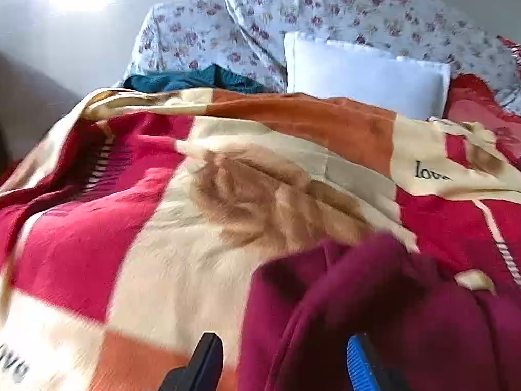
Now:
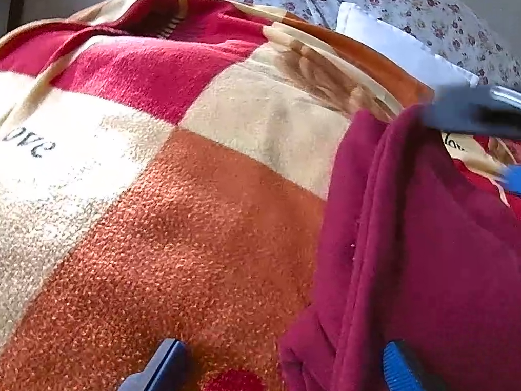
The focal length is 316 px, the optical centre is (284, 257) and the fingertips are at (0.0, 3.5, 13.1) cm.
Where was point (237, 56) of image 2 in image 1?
[150, 205]
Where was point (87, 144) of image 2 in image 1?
[50, 359]
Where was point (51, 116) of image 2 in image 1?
[18, 330]
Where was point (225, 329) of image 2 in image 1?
out of view
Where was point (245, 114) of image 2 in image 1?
[156, 298]
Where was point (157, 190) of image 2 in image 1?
out of view
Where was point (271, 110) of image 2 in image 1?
[178, 285]
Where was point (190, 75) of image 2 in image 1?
[106, 261]
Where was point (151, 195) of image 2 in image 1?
out of view
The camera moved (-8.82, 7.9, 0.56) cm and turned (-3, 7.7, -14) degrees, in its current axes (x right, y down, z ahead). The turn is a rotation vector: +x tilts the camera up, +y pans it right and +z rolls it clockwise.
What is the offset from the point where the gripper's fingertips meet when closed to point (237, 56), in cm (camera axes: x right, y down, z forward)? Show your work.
Match in image 1: (150, 205)
Lens distortion: large, but it mostly cancels out here
Corrected for the turn = (150, 205) rotated by (3, -7.7, 14) degrees = (115, 145)
Disparity in x = 115 - 237 = -122 px
Pixels from centre = 115 - 284 = -169 px
Depth = (focal length · move right - pixels from centre · move ahead) / disparity = (316 · (-8.82) - (-169) · 0.56) / (-122) = (-2787.12 - (-94.64)) / (-122) = -2692.48 / (-122) = 22.1 cm
Right of the camera ≈ -3.9 cm
Down from the camera ≈ -16.6 cm
Offset = (right, down, depth) - fingertips = (-3.9, -16.6, 22.1) - (0.0, 3.5, 13.1) = (-3.9, -20.1, 9.0) cm
Would the fingertips close on that exact spot? no
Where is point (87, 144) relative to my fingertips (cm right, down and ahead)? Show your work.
Match in image 1: (50, 359)
Lens distortion: too large to triangulate
Estimated depth ≈ 13.7 cm
Right of the camera ≈ -10.5 cm
Down from the camera ≈ -6.1 cm
Offset = (right, down, depth) - fingertips = (-10.5, -6.1, 13.7) - (0.0, 3.5, 13.1) = (-10.5, -9.6, 0.6) cm
Would the fingertips close on that exact spot? no
